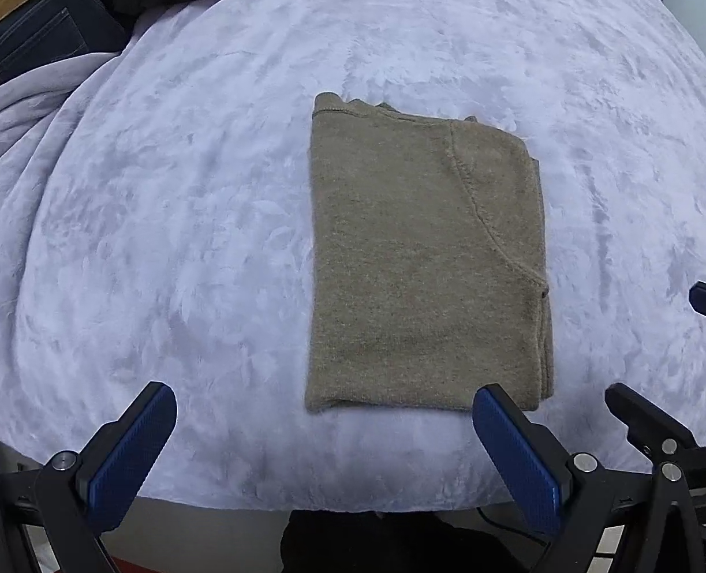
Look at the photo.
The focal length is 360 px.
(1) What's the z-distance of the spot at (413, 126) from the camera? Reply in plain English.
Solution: Along the camera's viewing axis, the spot at (413, 126) is 26.0 cm out.
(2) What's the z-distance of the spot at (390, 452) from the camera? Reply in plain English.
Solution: Along the camera's viewing axis, the spot at (390, 452) is 22.3 cm out.
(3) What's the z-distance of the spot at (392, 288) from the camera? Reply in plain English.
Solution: Along the camera's viewing axis, the spot at (392, 288) is 22.2 cm out.
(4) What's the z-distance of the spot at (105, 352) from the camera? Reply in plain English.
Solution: Along the camera's viewing axis, the spot at (105, 352) is 23.4 cm out.
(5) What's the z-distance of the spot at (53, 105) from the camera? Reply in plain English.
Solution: Along the camera's viewing axis, the spot at (53, 105) is 27.4 cm out.
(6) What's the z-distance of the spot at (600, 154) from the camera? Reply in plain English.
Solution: Along the camera's viewing axis, the spot at (600, 154) is 26.5 cm out.
